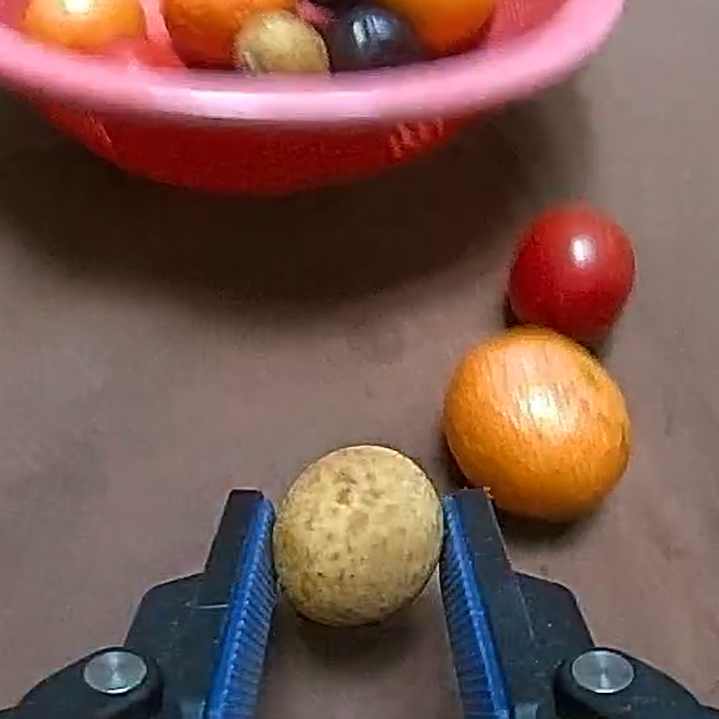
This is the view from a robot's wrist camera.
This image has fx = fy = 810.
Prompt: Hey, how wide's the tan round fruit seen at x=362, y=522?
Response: 0.024 m

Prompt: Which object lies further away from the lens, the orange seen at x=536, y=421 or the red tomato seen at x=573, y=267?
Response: The red tomato

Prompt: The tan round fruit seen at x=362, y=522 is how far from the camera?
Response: 0.111 m

